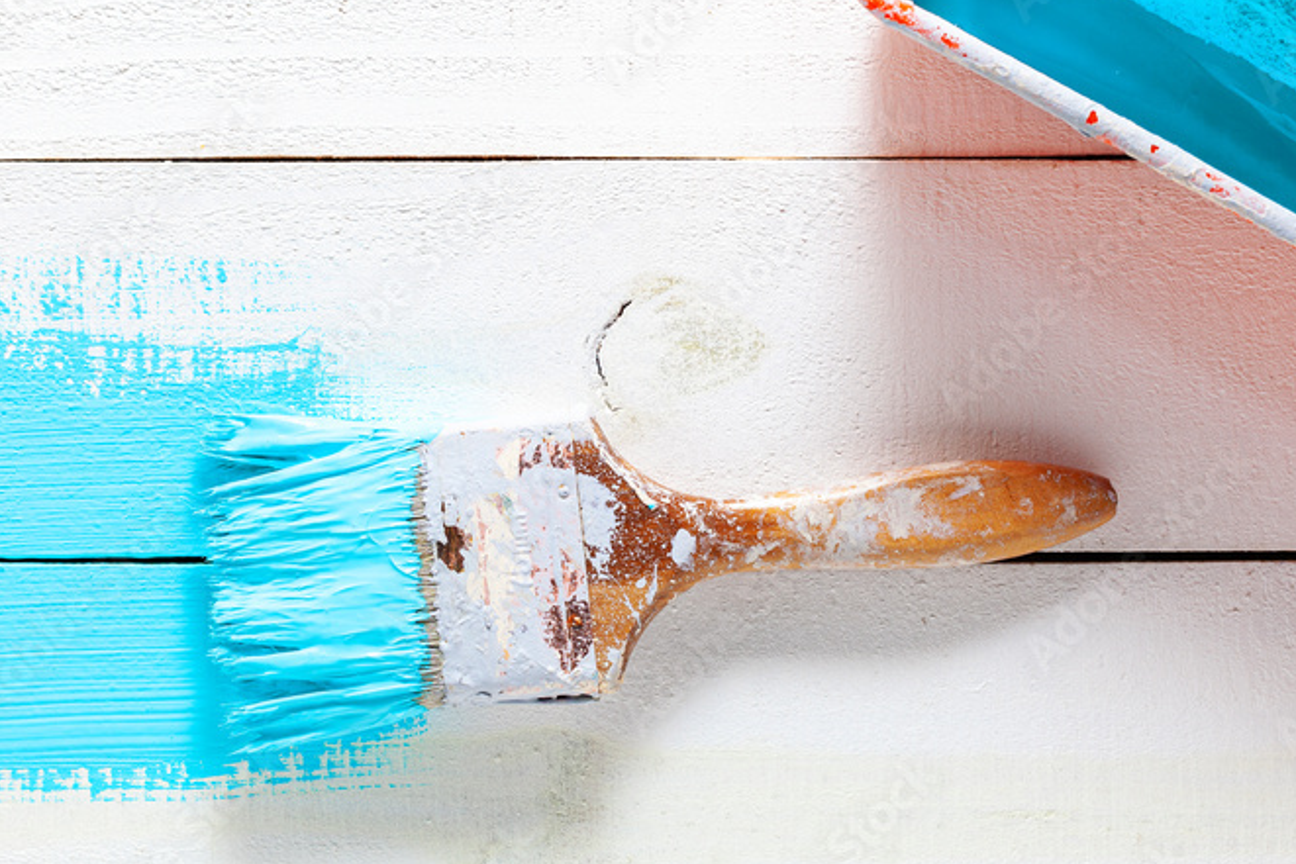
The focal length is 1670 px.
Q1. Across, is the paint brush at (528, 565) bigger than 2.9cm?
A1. Yep.

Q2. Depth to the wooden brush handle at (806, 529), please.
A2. 38.9cm.

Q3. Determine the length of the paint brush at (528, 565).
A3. 21.1cm.

